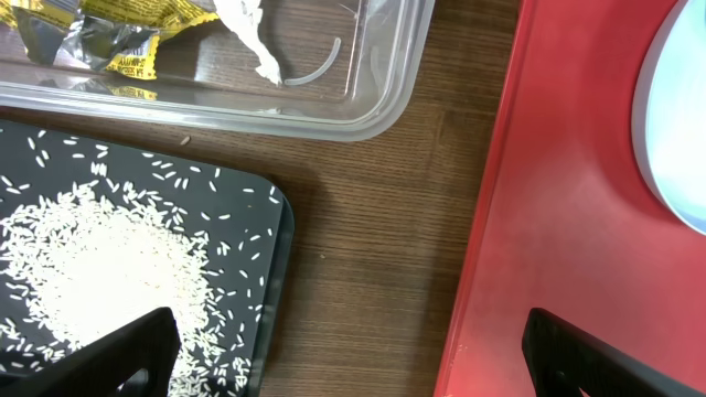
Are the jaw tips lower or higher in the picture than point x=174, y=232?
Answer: Lower.
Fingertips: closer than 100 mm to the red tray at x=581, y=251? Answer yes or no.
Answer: No.
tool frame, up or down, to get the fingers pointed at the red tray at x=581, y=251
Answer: Down.
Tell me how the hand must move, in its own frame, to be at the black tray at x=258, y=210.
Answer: 56 mm left / 27 mm down / 119 mm forward.
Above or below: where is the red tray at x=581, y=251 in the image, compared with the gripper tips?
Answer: Above.
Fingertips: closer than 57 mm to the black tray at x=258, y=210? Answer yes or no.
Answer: No.
